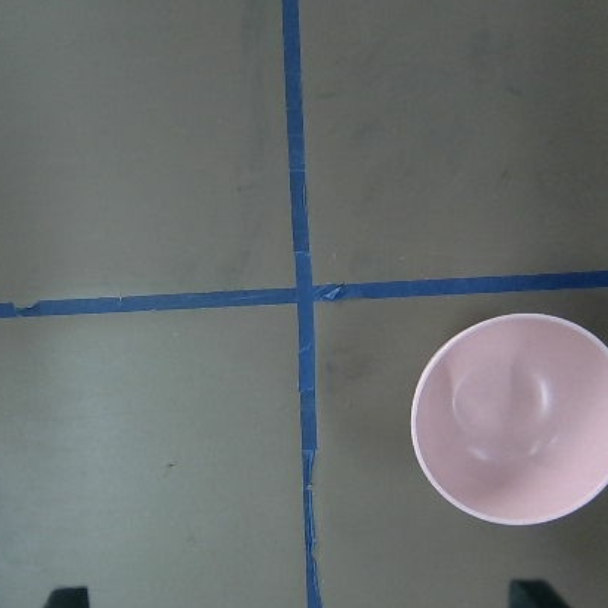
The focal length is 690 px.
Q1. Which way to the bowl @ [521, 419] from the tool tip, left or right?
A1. Right.

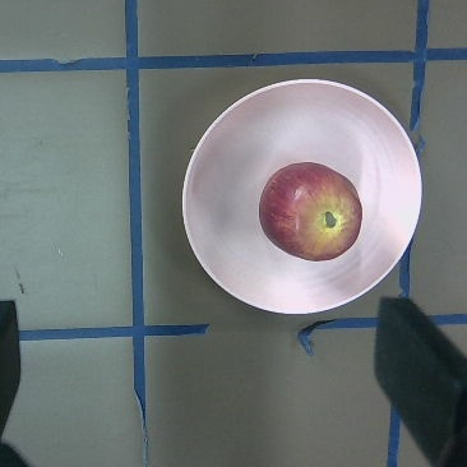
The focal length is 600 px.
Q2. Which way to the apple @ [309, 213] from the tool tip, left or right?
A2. Right.

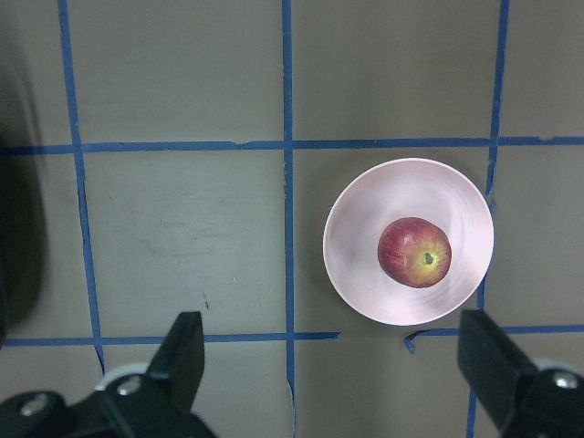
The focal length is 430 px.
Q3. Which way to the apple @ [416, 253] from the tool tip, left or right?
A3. Right.

